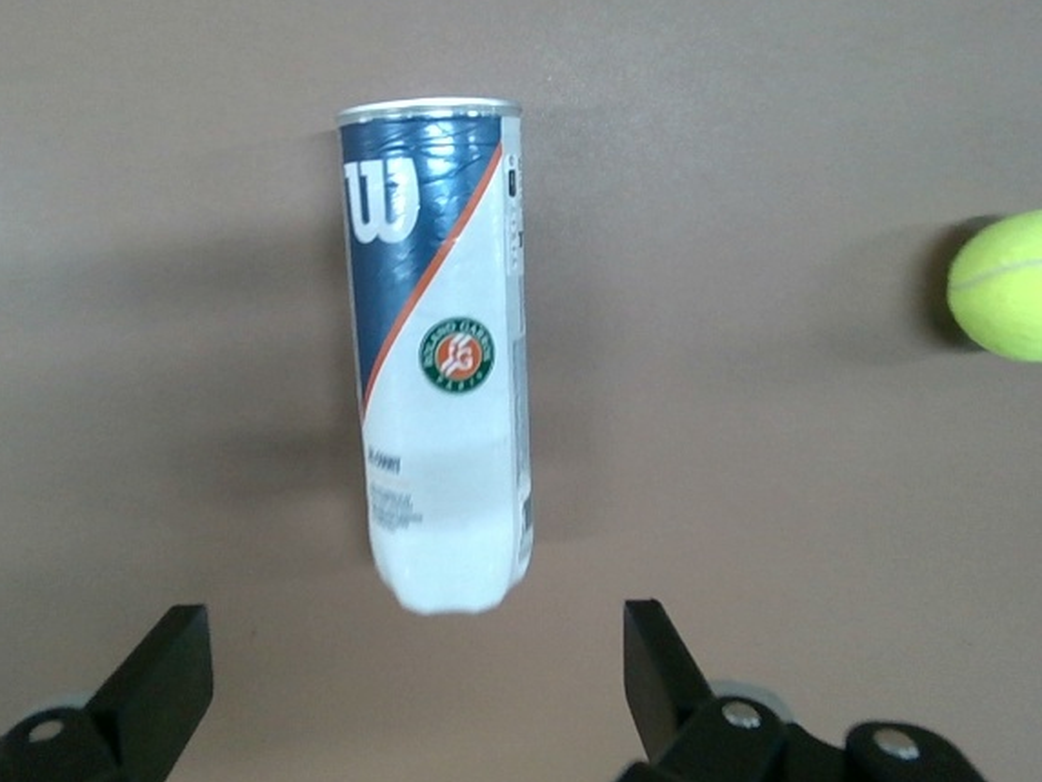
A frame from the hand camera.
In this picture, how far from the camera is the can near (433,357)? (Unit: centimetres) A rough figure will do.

27 cm

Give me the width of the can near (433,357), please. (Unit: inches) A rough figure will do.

3 in

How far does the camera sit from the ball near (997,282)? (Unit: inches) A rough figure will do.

12 in

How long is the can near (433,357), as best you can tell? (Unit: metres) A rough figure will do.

0.21 m

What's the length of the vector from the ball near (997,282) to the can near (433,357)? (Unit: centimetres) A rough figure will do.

24 cm

